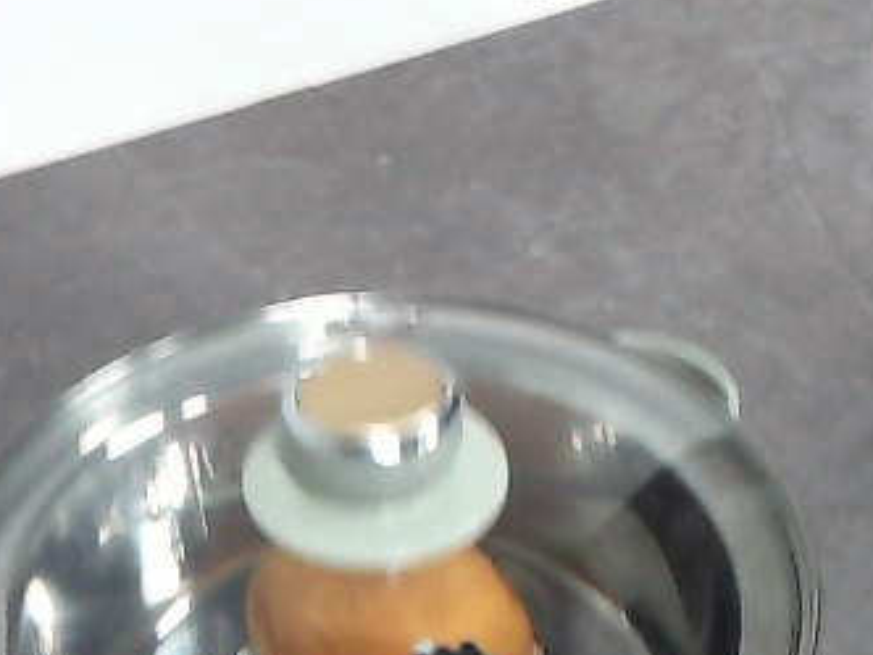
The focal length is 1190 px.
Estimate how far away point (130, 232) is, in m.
0.73
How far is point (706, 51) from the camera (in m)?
0.93
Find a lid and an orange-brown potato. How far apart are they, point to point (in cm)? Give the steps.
Lid: pixel (356, 430), depth ≈ 28.9 cm
Orange-brown potato: pixel (332, 632), depth ≈ 36.4 cm
Offset across the image ≈ 6.2 cm
Depth offset = 36.4 − 28.9 = 7.5 cm
Total distance = √(offset across the image² + depth offset²) = √(6.2² + 7.5²) = 9.7 cm
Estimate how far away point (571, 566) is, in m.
0.42
